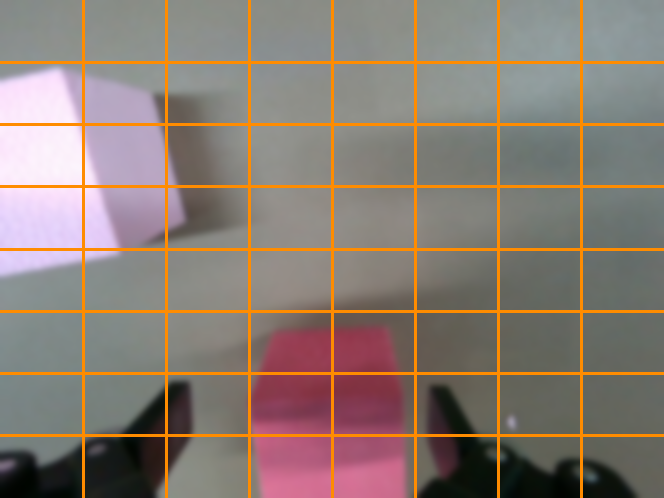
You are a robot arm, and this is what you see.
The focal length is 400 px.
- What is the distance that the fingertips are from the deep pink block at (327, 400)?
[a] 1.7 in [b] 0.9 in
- [b]
